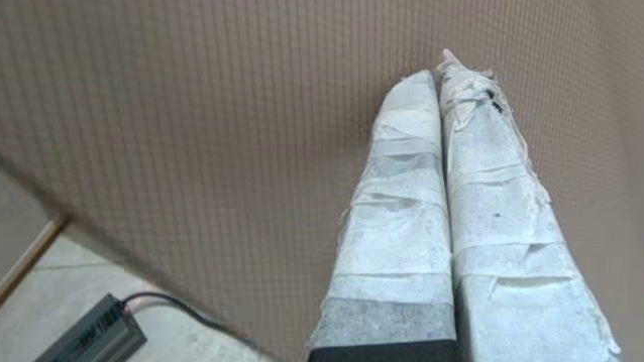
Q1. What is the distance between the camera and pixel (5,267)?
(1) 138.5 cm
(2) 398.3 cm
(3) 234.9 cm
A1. (1) 138.5 cm

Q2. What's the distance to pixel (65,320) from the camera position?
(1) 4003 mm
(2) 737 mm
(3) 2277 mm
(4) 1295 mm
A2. (4) 1295 mm

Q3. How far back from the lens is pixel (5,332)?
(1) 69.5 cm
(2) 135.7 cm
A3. (2) 135.7 cm

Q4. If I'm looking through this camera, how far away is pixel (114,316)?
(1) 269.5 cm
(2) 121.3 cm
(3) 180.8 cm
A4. (2) 121.3 cm

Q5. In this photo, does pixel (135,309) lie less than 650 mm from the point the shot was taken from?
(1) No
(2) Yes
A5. (1) No

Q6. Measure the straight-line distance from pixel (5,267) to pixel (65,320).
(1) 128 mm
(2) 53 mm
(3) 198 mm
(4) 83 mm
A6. (3) 198 mm

